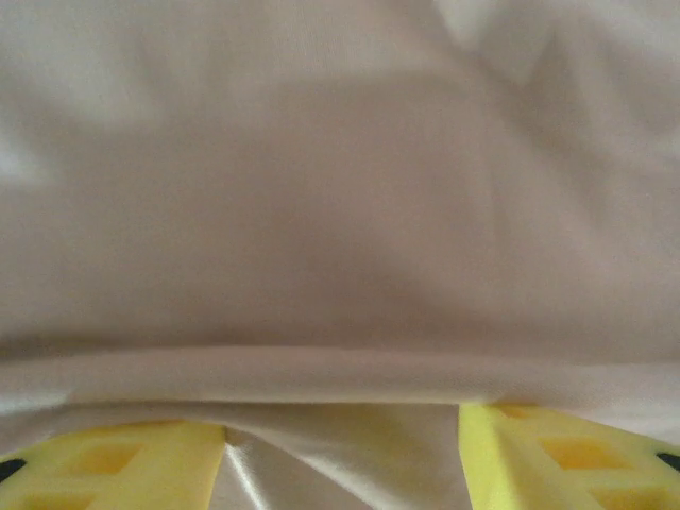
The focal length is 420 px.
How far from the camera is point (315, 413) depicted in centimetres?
8.7

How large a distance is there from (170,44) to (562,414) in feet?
0.316

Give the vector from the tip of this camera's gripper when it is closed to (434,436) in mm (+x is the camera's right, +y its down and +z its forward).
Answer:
(22, 5, 1)

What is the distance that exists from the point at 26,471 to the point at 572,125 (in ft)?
0.370

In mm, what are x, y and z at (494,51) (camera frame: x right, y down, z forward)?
(30, -39, 78)

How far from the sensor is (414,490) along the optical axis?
0.096m

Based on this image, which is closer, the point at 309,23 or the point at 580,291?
the point at 309,23

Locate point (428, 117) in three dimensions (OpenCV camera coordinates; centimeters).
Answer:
(1.8, -2.7, 8.0)

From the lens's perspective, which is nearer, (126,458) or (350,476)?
(126,458)

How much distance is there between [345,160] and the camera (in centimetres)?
8.0

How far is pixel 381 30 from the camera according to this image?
0.245ft

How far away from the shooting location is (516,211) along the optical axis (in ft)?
0.288

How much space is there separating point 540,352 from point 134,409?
0.088m

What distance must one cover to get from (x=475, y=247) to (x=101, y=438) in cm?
7.9

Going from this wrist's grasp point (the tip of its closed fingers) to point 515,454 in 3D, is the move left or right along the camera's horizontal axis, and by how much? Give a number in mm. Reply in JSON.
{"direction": "right", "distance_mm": 28}

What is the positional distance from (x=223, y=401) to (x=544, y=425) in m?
0.060

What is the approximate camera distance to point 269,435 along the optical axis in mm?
86

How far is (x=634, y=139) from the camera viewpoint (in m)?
0.087

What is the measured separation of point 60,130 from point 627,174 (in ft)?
0.368

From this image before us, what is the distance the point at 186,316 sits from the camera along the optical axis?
84 mm

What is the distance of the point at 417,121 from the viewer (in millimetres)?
80

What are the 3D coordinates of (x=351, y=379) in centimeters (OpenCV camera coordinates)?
(0.3, 2.4, 8.2)

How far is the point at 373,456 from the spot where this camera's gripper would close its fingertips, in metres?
0.012
